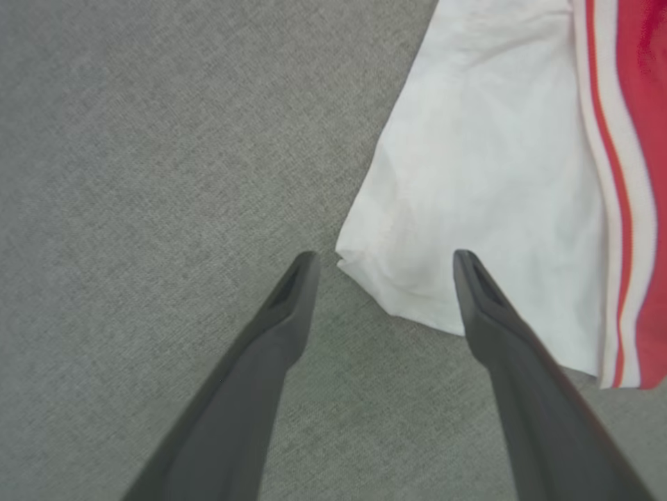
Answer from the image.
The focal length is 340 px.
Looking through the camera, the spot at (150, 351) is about 15.2 cm away.
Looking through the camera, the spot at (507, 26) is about 12.1 cm away.
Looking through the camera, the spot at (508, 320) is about 7.4 cm away.
